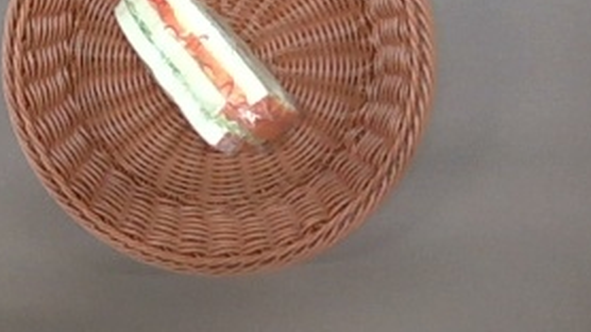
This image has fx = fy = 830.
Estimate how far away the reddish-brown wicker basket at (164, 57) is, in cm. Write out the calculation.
True size ~ 29.0 cm
Opposite edges: (5, 57), (434, 57)
Apparent size = 434 - 5 = 429 px
Distance from the camera = focal length * true size / apparent size = 830 * 29.0 / 429 = 56.1 cm
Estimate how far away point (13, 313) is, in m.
0.67
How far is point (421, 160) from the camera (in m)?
0.62
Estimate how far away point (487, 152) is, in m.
0.62
